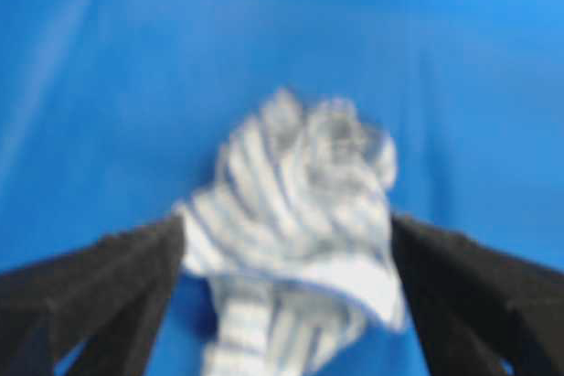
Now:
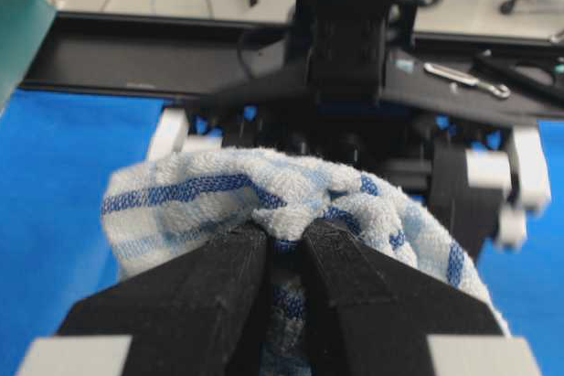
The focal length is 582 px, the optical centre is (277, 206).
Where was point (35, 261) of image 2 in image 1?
[8, 2]
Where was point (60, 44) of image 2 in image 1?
out of view
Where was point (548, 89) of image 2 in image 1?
out of view
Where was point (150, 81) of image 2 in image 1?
out of view
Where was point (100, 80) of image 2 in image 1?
out of view
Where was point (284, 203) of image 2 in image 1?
moved
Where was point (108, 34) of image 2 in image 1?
out of view
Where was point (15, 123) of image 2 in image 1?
out of view
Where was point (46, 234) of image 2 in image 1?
out of view
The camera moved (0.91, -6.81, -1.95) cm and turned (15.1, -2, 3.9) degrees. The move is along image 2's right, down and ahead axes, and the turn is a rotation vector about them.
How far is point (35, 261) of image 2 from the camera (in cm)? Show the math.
Same point in image 1: (8, 2)
Lens distortion: small
With the camera's turn undone = (8, 2) rotated by (-15.1, 2, -3.9) degrees = (38, 181)
Shift in y = 181 - 261 = -80 px
Pixels from centre = 181 - 206 = -25 px
Depth = (focal length × move down - pixels from centre × move ahead) / shift = (582 × (-6.81) - (-25) × (-1.95)) / (-80) = (-3963.42 - 48.75) / (-80) = -4012.17 / (-80) = 50.2 cm
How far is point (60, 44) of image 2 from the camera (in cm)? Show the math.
Same point in image 1: out of view, so can't triangulate
Estimated depth ≈ 79.4 cm
